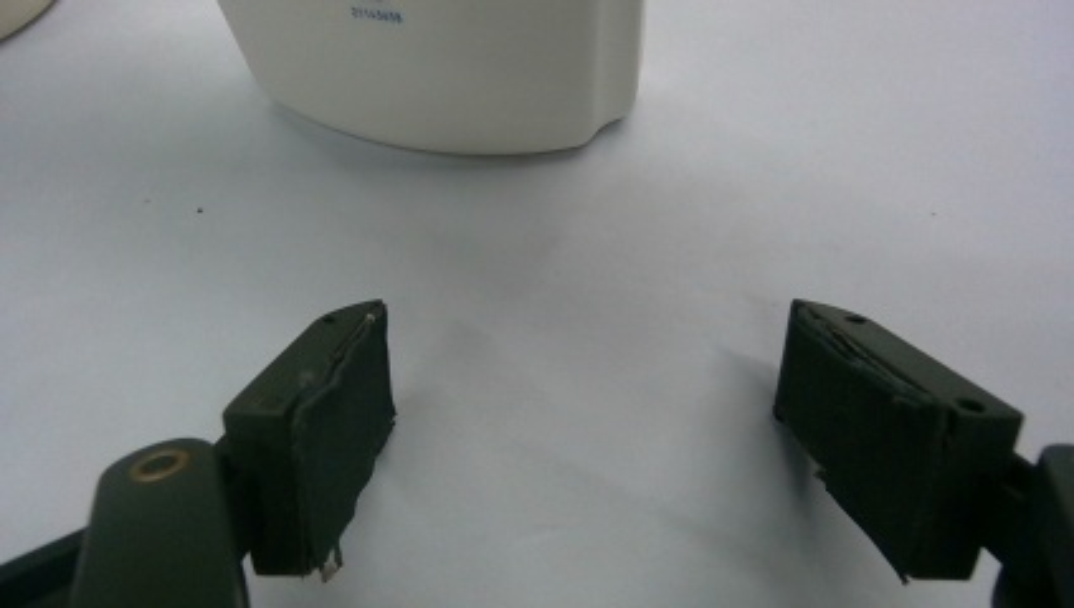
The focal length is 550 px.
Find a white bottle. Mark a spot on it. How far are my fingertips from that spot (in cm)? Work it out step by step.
Where the fingertips would meet: pixel (579, 335), depth ≈ 11.2 cm
White bottle: pixel (467, 77), depth ≈ 11.7 cm
Ahead = object depth − fingertip depth = 11.7 − 11.2 = 0.5 cm
Right of the fingertips ≈ -2.3 cm
Down from the fingertips ≈ -5.5 cm
Straight-line distance = √(ahead² + right² + down²) = √(0.5² + (-2.3)² + (-5.5)²) = 6.0 cm
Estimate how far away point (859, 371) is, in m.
0.07
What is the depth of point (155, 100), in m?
0.15
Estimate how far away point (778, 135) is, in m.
0.14
